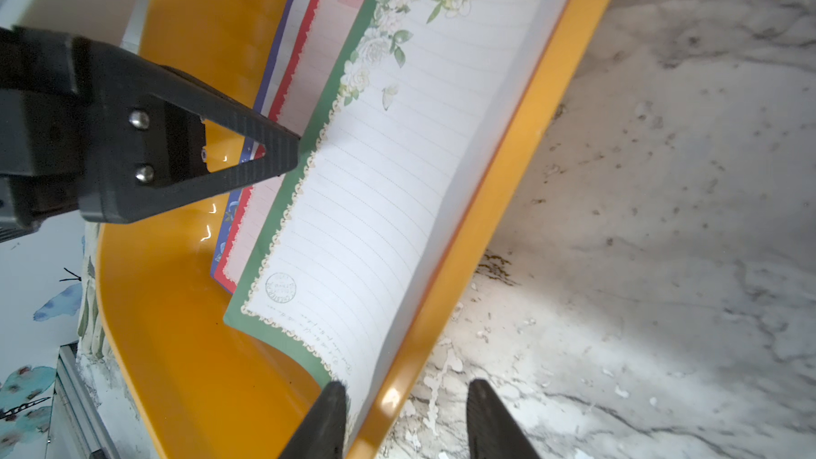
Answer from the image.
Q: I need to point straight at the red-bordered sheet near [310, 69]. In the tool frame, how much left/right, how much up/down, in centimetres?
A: left: 5.5 / up: 8.5
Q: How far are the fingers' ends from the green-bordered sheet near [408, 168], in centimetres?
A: 8.5
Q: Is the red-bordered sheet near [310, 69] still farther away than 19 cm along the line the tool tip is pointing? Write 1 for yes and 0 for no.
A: 0
